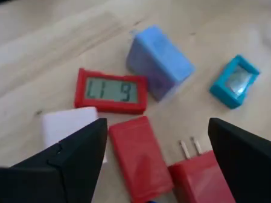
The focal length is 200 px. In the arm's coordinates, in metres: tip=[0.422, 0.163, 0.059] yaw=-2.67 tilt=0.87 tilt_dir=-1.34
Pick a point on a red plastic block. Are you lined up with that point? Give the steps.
Red plastic block: pixel (140, 151)
Where the gripper would land if lowered vertically: (137, 147)
Error right in the image ≈ 0.003 m
Error up in the image ≈ -0.004 m
Image right, in the arm's axes = (cos(yaw), sin(yaw)) = (cos(-2.67), sin(-2.67)) = (-0.891, -0.454)
Image up, in the arm's axes = (-sin(yaw), cos(yaw)) = (0.454, -0.891)
Move = error right * image right + error up * image up = 0.003 * (-0.891, -0.454) + (-0.004) * (0.454, -0.891) = (-0.004, 0.002) m
New position = tip + move = (0.422, 0.163) + (-0.004, 0.002) = (0.418, 0.165) m
Length of the move = sqrt((-0.004)^2 + 0.002^2) = 0.004 m
Lined up (within 0.02 m)? 0.004 < 0.02, so yes
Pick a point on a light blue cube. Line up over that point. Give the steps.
Light blue cube: pixel (159, 62)
Where the gripper would land if lowered vertically: (137, 147)
Error right in the image ≈ 0.011 m
Error up in the image ≈ 0.064 m
Image right, in the arm's axes = (cos(yaw), sin(yaw)) = (cos(-2.67), sin(-2.67)) = (-0.891, -0.454)
Image up, in the arm's axes = (-sin(yaw), cos(yaw)) = (0.454, -0.891)
Move = error right * image right + error up * image up = 0.011 * (-0.891, -0.454) + 0.064 * (0.454, -0.891) = (0.019, -0.062) m
New position = tip + move = (0.422, 0.163) + (0.019, -0.062) = (0.441, 0.101) m
Length of the move = sqrt(0.019^2 + (-0.062)^2) = 0.065 m
Lined up already (within 0.02 m)? 0.065 >= 0.02, so no
